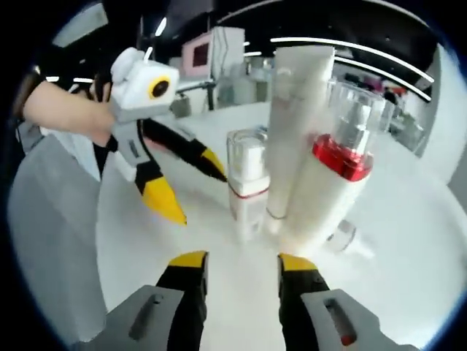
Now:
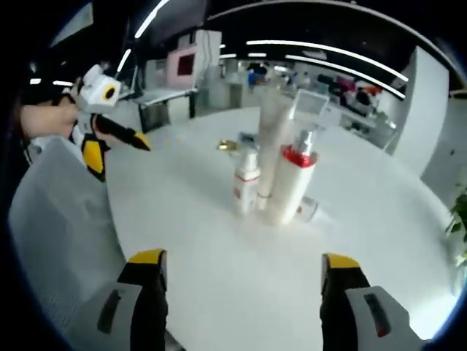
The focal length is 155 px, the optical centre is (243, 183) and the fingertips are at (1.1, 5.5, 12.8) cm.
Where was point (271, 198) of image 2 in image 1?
[287, 220]
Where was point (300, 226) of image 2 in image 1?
[327, 261]
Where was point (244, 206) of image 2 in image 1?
[243, 231]
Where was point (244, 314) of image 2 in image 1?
out of view
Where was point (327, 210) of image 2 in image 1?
[367, 239]
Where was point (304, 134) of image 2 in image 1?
[356, 112]
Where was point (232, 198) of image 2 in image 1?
[229, 219]
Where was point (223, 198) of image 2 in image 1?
[218, 218]
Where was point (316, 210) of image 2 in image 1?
[352, 239]
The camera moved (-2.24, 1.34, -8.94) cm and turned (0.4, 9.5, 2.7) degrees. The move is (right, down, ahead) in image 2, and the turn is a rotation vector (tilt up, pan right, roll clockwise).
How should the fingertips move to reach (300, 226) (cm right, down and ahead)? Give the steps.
Match in image 1: (327, 261)
Lens distortion: too large to triangulate
Depth ~ 24.8 cm
Right of the camera ~ 9.8 cm
Down from the camera ~ 7.4 cm
From the fingertips = (right, down, depth) - fingertips = (9.8, 7.4, 24.8) - (1.1, 5.5, 12.8) = (8.7, 1.9, 12.0) cm
Would the fingertips close on that exact spot? no
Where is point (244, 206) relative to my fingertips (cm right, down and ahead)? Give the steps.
Match in image 1: (243, 231)
Lens distortion: small
Corrected for the turn = (243, 231) rotated by (-0.4, -9.5, -2.7) degrees = (219, 233)
Disparity in y = 233 - 206 = 27 px
Pixels from centre = 233 - 183 = 50 px
Depth = (focal length * move down - pixels from centre * move ahead) / disparity = (155 * 1.34 - 50 * (-8.94)) / 27 = (207.7 - (-447)) / 27 = 654.7 / 27 = 24.2 cm
Right of the camera = (x - centre x) * depth / focal length = (244 - 243) * 24.2 / 155 = 0.2 cm
Down from the camera = (y - centre y) * depth / focal length = (206 - 183) * 24.2 / 155 = 3.6 cm
From the fingertips = (right, down, depth) - fingertips = (0.2, 3.6, 24.2) - (1.1, 5.5, 12.8) = (-0.9, -1.9, 11.4) cm
Would the fingertips close on that exact spot? no
